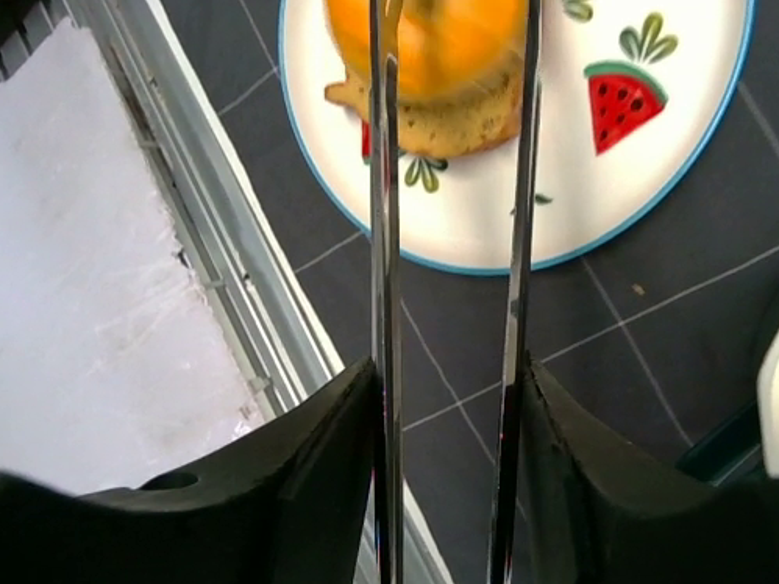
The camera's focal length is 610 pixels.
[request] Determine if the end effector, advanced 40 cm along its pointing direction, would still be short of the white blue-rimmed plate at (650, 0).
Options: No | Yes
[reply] No
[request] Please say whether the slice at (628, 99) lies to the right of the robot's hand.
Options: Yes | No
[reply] Yes
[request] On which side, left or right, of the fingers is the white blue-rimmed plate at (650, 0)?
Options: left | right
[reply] right
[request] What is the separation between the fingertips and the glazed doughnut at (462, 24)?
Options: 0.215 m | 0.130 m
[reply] 0.130 m
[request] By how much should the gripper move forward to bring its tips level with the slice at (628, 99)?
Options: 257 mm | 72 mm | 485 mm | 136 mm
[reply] 136 mm
